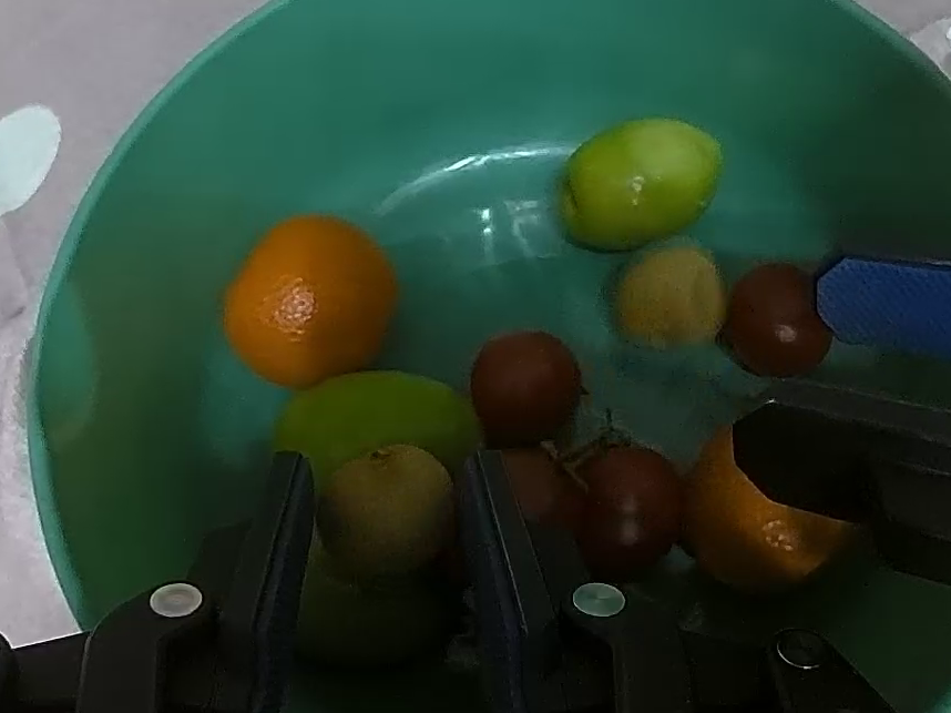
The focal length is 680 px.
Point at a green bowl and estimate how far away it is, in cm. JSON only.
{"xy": [417, 94], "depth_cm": 19.0}
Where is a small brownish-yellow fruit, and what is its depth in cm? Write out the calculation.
Position in the image: (670, 299)
Endpoints: (661, 248), (676, 345)
Apparent size = √((676 − 661)² + (345 − 248)²) = 98 px
Actual size ≈ 2.4 cm
Distance from the camera = focal length × actual size ÷ apparent size = 680 × 2.4 ÷ 98 = 16.7 cm
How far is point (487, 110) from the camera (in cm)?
19.7
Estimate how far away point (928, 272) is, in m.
0.079
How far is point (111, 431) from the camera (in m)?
0.134
